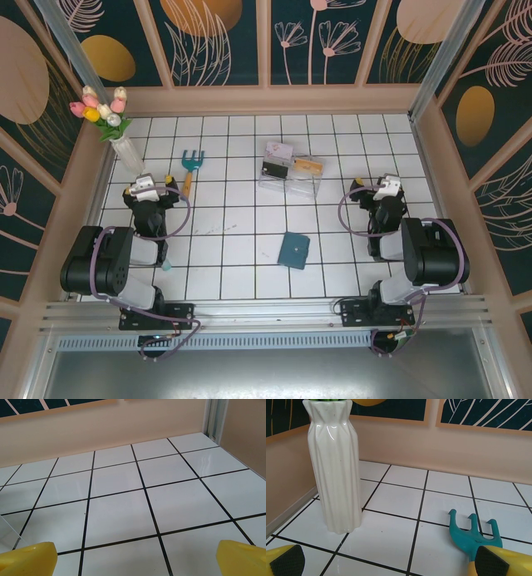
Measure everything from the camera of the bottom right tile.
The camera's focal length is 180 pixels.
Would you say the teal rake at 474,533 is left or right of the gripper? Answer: The teal rake at 474,533? right.
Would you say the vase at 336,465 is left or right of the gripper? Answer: The vase at 336,465? left.
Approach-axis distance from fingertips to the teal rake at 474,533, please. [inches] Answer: 5.0 inches ahead.
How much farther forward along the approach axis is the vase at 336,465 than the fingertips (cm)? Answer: 12.9 centimeters along the approach axis.
